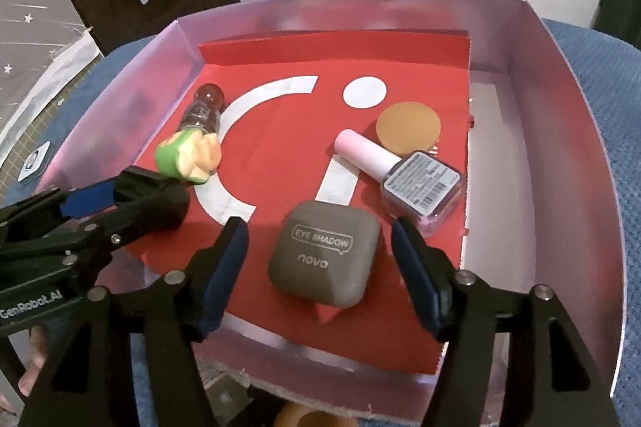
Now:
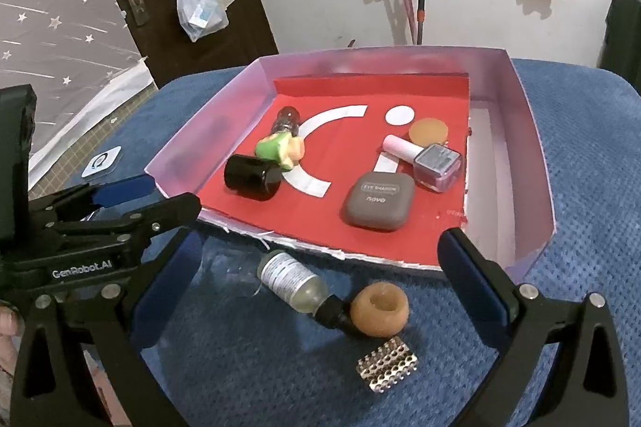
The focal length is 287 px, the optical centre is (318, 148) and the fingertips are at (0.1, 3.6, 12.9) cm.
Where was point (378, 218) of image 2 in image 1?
[317, 294]
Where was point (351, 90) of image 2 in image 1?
[300, 53]
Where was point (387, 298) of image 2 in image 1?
out of view
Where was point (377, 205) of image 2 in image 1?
[316, 271]
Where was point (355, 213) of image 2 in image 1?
[281, 280]
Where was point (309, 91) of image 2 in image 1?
[244, 57]
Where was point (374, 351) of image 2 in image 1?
out of view
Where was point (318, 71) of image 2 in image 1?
[257, 29]
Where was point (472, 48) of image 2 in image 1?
out of view
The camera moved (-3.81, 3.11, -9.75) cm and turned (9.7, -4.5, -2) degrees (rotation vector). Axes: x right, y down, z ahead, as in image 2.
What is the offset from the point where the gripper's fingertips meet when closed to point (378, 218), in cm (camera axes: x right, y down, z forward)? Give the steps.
Same point in image 1: (317, 294)
Lens distortion: significant, but it mostly cancels in the depth
Corrected for the turn = (317, 294) rotated by (-9.7, 4.5, 2) degrees = (334, 362)
Shift in y = 362 - 218 = 144 px
Pixels from centre = 362 - 148 = 214 px
Depth = (focal length * move down - pixels from centre * move ahead) / shift = (287 * 3.11 - 214 * (-9.75)) / 144 = (892.57 - (-2086.5)) / 144 = 2979.07 / 144 = 20.7 cm
Right of the camera ~ 4.5 cm
Down from the camera ~ 5.3 cm
From the fingertips = (right, down, depth) - fingertips = (4.5, 5.3, 20.7) - (0.1, 3.6, 12.9) = (4.4, 1.7, 7.8) cm
Between the fingers? no
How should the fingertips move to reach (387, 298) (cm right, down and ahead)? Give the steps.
Same point in image 1: out of view, so can't triangulate
Depth by eye ~ 15.0 cm
Right of the camera ~ 4.1 cm
Down from the camera ~ 8.9 cm
From the fingertips = (right, down, depth) - fingertips = (4.1, 8.9, 15.0) - (0.1, 3.6, 12.9) = (4.0, 5.3, 2.1) cm
Between the fingers? no
